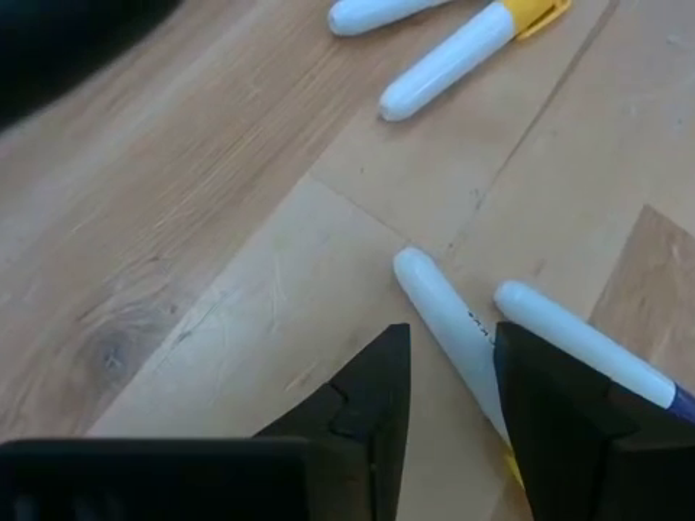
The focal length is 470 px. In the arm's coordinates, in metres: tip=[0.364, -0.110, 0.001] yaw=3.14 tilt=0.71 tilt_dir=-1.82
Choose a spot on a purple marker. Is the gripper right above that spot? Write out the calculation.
Purple marker: at (524, 306)
Going straight down, the gripper lands at: (449, 351)
Offset right in the image ≈ 0.019 m
Offset up in the image ≈ 0.011 m
Image right, in the arm's axes = (cos(yaw), sin(yaw)) = (cos(3.14), sin(3.14)) = (-1.000, 0.002)
Image up, in the arm's axes = (-sin(yaw), cos(yaw)) = (-0.002, -1.000)
Move = offset right × image right + offset up × image up = 0.019 × (-1.000, 0.002) + 0.011 × (-0.002, -1.000) = (-0.019, -0.011) m
New position = tip + move = (0.364, -0.110) + (-0.019, -0.011) = (0.345, -0.121) m
Length of the move = √((-0.019)² + (-0.011)²) = 0.022 m
Lined up (within 0.02 m)? 0.022 ≥ 0.02, so no
